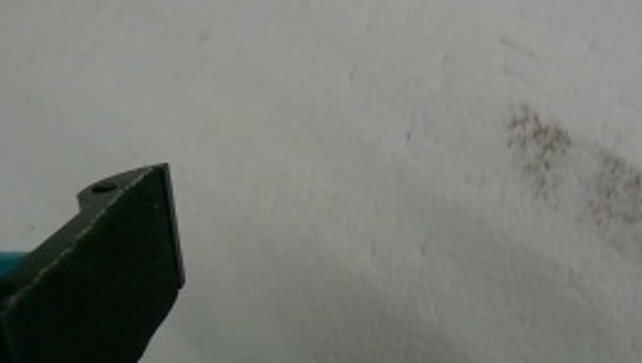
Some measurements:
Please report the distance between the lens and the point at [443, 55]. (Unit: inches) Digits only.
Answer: 6.5
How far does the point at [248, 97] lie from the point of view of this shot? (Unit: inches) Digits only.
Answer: 6.8
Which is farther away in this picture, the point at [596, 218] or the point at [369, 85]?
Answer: point at [369, 85]
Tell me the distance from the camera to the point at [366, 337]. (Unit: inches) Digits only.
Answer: 5.5
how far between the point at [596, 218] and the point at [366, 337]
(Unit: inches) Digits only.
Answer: 2.7
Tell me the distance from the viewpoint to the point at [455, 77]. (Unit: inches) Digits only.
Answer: 6.3
